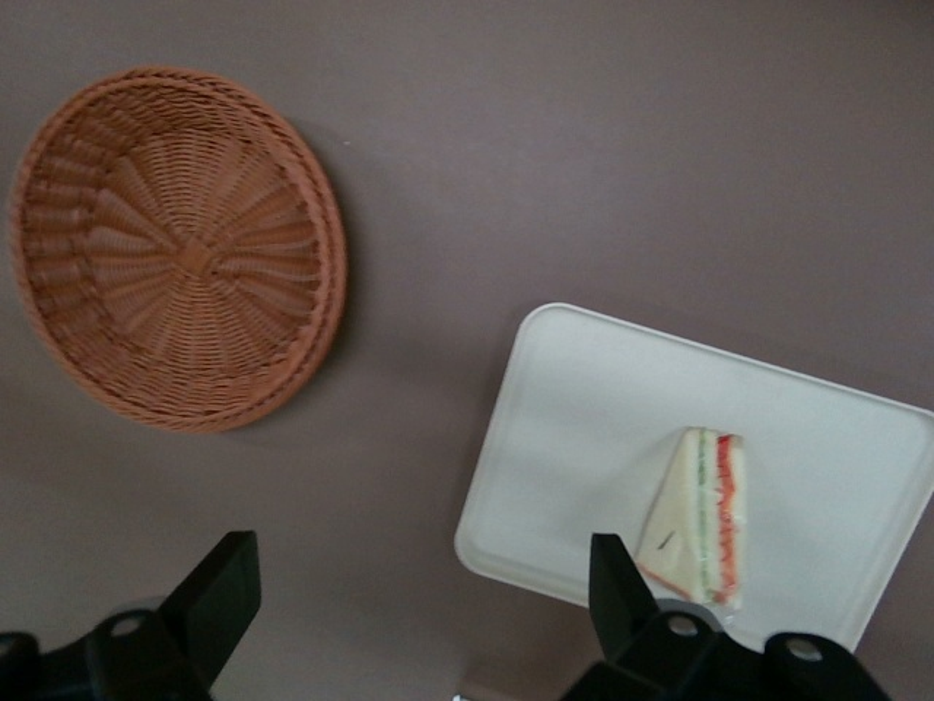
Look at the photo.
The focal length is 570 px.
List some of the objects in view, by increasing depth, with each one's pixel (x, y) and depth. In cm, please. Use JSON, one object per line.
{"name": "brown wicker basket", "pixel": [180, 251], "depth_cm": 49.7}
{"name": "white tray", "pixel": [591, 411], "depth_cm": 50.2}

